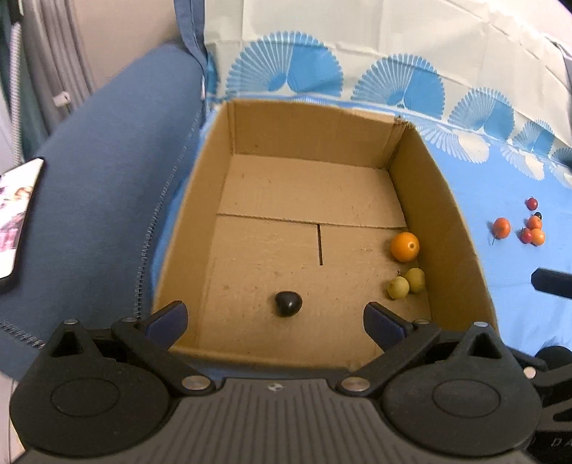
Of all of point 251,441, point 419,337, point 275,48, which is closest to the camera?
point 251,441

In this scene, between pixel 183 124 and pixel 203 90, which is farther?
pixel 203 90

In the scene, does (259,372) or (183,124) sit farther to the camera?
(183,124)

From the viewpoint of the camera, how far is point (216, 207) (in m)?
0.347

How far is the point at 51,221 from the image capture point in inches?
7.08

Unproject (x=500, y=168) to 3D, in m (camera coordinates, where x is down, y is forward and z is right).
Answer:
(-0.173, 0.536, 0.568)

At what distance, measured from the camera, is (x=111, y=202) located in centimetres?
23.8

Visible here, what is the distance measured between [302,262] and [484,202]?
0.428 meters

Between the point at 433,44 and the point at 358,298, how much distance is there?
63.4 cm

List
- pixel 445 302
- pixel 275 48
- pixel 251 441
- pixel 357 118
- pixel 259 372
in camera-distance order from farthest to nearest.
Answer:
1. pixel 275 48
2. pixel 357 118
3. pixel 445 302
4. pixel 259 372
5. pixel 251 441

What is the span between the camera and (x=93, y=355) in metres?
0.058

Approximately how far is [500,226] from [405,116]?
14.49 inches

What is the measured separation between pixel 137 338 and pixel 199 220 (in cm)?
20.8

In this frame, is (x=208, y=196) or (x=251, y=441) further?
(x=208, y=196)

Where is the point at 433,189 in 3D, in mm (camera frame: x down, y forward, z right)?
(-55, 306, 188)

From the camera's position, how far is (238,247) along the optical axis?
32.6cm

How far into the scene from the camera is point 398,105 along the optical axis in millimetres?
602

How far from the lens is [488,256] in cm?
37.4

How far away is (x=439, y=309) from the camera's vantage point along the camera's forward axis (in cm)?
26.4

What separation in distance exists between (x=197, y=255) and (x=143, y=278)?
83mm

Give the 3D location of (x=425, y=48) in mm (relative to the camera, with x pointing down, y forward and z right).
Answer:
(-449, 486, 344)

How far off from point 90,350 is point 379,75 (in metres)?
0.695

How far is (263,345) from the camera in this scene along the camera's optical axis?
25.6cm
